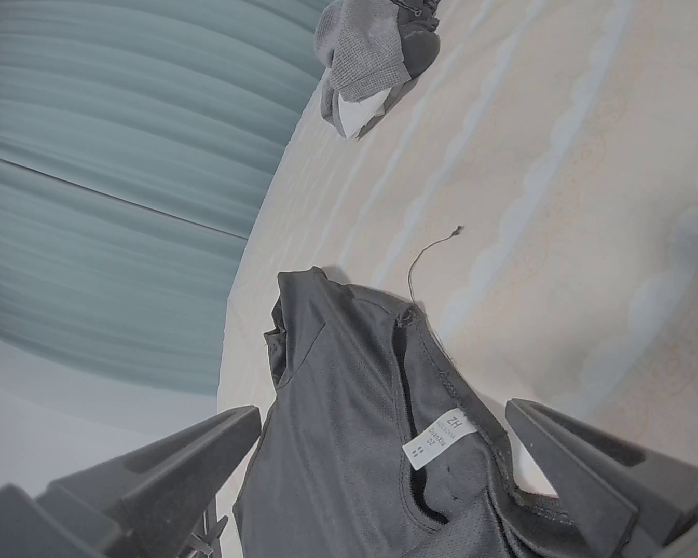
### From where the camera stands, is the spot at pixel [167, 73] or the spot at pixel [311, 231] closer?
spot at pixel [311, 231]

### Does the spot at pixel [210, 85] appear deeper in the image than the spot at pixel [183, 406]? Write 1 for yes and 0 for no.
0

### Find the depth of the spot at pixel [582, 276]. Report lengths in centimeters. Round it. Digits only.
9

### Estimate, in the real 3D scene, the distance from the spot at pixel [386, 160] to the spot at pixel [434, 319]. Report lengths in centimeters. Round it. Digits only.
17

### Please tell me the depth of the spot at pixel [434, 319] as seen from the camera. Report lengths in centimeters. Round it. Digits only.
16

### What distance is the spot at pixel [386, 160] from the camera at (centimeters)? Round it. Digits only.
25

